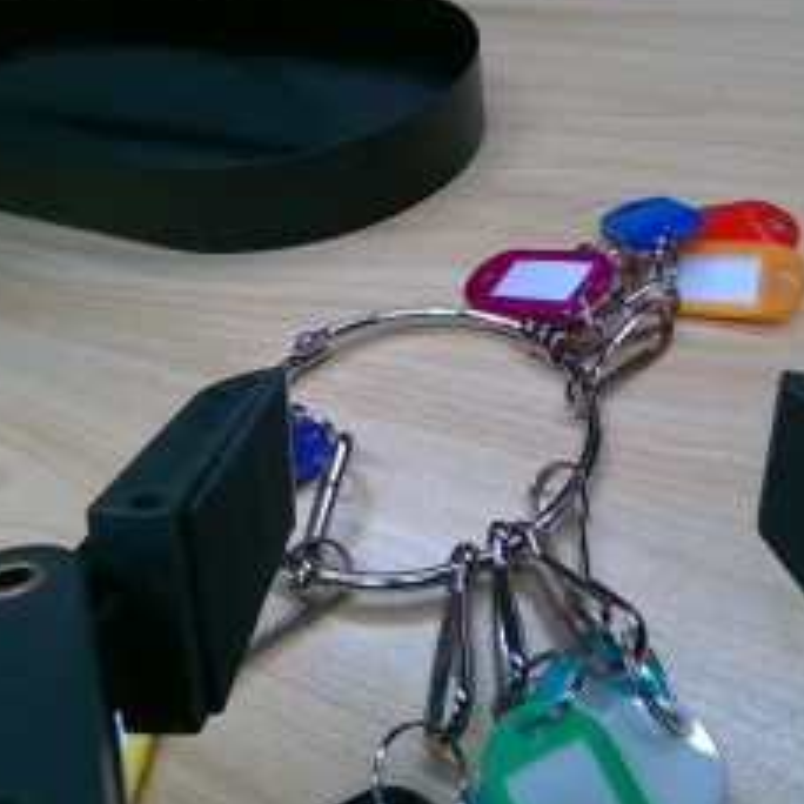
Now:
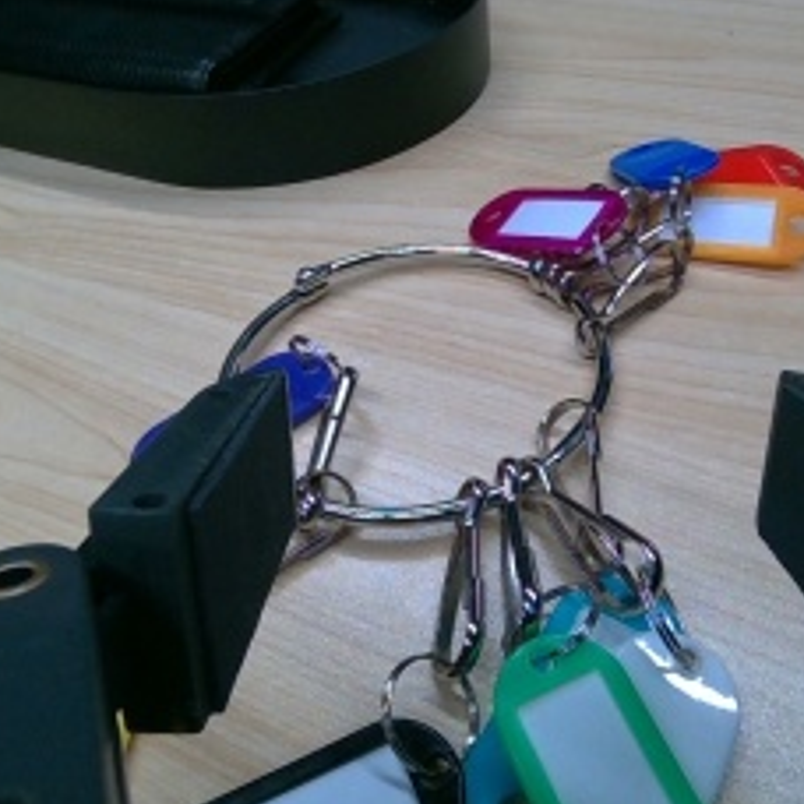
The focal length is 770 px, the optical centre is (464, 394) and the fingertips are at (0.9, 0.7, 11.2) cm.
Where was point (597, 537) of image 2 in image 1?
[584, 603]
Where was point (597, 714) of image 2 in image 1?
[583, 781]
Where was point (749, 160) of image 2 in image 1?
[735, 216]
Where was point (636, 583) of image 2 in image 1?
[620, 649]
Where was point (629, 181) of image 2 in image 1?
[618, 240]
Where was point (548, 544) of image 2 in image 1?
[538, 607]
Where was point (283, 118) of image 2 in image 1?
[285, 185]
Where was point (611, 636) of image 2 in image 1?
[598, 700]
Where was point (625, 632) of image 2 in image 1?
[612, 697]
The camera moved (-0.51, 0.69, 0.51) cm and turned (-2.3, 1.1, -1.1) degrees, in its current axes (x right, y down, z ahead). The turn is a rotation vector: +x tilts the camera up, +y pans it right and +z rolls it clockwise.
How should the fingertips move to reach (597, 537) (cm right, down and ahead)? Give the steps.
Match in image 1: (584, 603)
Lens distortion: small
Without the rotation = (584, 603) rotated by (2.3, -1.1, 1.1) degrees = (564, 572)
Parallax in y = 572 − 537 = 35 px
Pixels from centre = 572 − 394 = 178 px
Depth = (focal length × move down − pixels from centre × move ahead) / parallax = (770 × 0.69 − 178 × 0.51) / 35 = (531.3 − 90.78) / 35 = 440.52 / 35 = 12.6 cm
Right of the camera = (x − centre x) × depth / focal length = (597 − 464) × 12.6 / 770 = 2.2 cm
Down from the camera = (y − centre y) × depth / focal length = (537 − 394) × 12.6 / 770 = 2.3 cm
From the fingertips = (right, down, depth) − fingertips = (2.2, 2.3, 12.6) − (0.9, 0.7, 11.2) = (1.3, 1.6, 1.4) cm
If I closed now, would that point be between the fingertips? no
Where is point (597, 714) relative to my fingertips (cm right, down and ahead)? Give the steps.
Match in image 1: (583, 781)
Lens distortion: small
Without the rotation = (583, 781) rotated by (2.3, -1.1, 1.1) degrees = (559, 744)
Parallax in x = 559 − 597 = -38 px
Pixels from centre = 559 − 464 = 95 px
Depth = (focal length × move right − pixels from centre × move ahead) / parallax = (770 × (-0.51) − 95 × 0.51) / (-38) = (-392.7 − 48.45) / (-38) = -441.15 / (-38) = 11.6 cm
Right of the camera = (x − centre x) × depth / focal length = (597 − 464) × 11.6 / 770 = 2.0 cm
Down from the camera = (y − centre y) × depth / focal length = (714 − 394) × 11.6 / 770 = 4.8 cm
From the fingertips = (right, down, depth) − fingertips = (2.0, 4.8, 11.6) − (0.9, 0.7, 11.2) = (1.1, 4.1, 0.4) cm
If I closed now, would that point be between the fingertips? no
